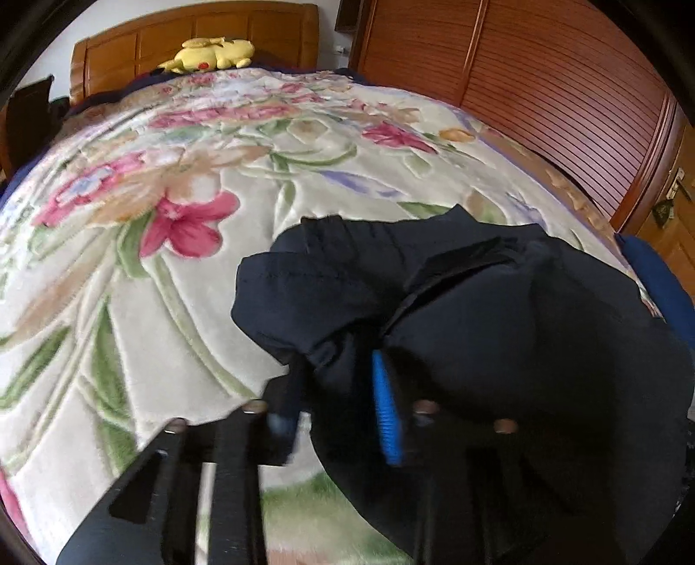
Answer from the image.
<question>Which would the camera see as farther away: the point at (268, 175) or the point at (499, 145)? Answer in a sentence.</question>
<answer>Comparing the point at (268, 175) with the point at (499, 145), the object at greater depth is the point at (499, 145).</answer>
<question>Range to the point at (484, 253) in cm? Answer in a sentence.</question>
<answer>The point at (484, 253) has a depth from the camera of 16.6 cm.</answer>
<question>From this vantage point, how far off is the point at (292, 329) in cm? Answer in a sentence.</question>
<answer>The distance between the lens and the point at (292, 329) is 11.6 cm.</answer>
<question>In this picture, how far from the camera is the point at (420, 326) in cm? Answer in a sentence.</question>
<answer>From the viewpoint of this photo, the point at (420, 326) is 13.3 cm away.</answer>
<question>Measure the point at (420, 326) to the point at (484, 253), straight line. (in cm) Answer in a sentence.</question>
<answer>As the crow flies, the point at (420, 326) to the point at (484, 253) is 8.1 cm.</answer>
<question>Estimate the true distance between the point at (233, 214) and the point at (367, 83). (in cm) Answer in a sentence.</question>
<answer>The segment joining the point at (233, 214) and the point at (367, 83) has a length of 117.9 cm.</answer>
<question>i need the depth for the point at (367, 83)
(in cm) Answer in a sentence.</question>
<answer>The z-distance from the camera to the point at (367, 83) is 95.4 cm.</answer>
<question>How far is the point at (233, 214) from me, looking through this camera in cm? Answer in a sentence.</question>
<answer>The camera sees the point at (233, 214) at a depth of 21.1 cm.</answer>
